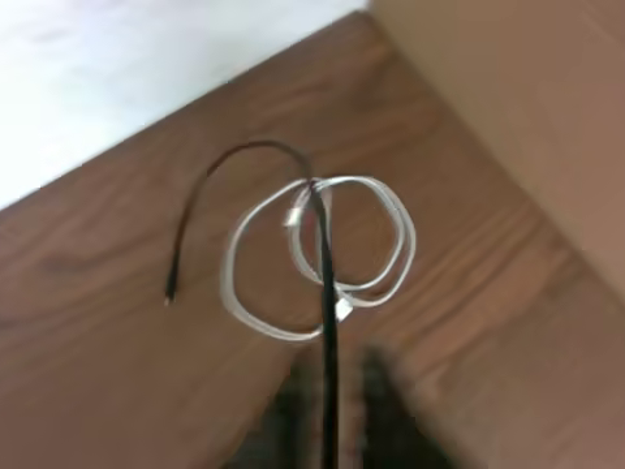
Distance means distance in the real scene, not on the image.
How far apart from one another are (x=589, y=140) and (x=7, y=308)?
0.489 m

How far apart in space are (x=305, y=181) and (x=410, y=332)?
0.165 metres

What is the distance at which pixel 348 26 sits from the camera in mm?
445

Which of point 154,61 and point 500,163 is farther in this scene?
point 500,163

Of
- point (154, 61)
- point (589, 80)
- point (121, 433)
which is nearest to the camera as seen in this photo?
point (589, 80)

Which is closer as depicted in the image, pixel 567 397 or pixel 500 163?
pixel 567 397

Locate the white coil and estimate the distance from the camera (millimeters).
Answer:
(228, 276), 371 millimeters

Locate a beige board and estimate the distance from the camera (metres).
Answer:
(567,130), 0.319 metres

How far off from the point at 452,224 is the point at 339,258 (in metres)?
0.109

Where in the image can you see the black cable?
(330, 305)

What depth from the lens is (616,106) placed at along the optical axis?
0.274 metres

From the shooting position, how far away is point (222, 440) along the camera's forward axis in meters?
0.334

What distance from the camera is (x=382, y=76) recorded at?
0.427 m

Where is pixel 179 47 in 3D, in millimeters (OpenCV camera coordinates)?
(-114, -160, 363)

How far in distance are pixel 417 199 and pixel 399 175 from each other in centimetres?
2.9

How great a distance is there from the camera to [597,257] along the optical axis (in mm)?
364

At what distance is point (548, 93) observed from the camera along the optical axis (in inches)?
12.38

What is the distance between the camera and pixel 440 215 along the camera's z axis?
384mm

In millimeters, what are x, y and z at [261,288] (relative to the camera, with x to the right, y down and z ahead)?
(-44, 47, 368)

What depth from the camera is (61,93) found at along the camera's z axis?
0.332 m
